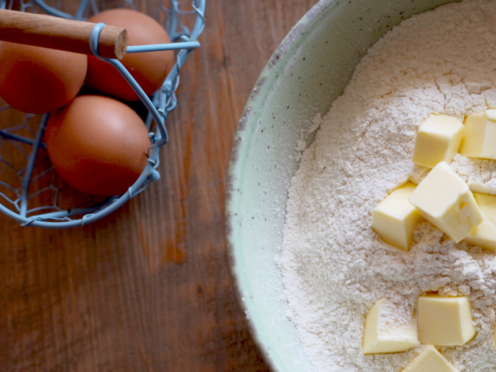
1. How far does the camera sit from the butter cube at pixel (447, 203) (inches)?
8.1 in
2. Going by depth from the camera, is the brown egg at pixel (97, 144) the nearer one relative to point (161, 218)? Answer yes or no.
yes
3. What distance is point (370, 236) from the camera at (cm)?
22.9 cm
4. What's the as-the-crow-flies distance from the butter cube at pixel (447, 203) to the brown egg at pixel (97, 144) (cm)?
16.2 cm
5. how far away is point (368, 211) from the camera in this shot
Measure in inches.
9.0 in
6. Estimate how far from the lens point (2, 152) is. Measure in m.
0.280 m
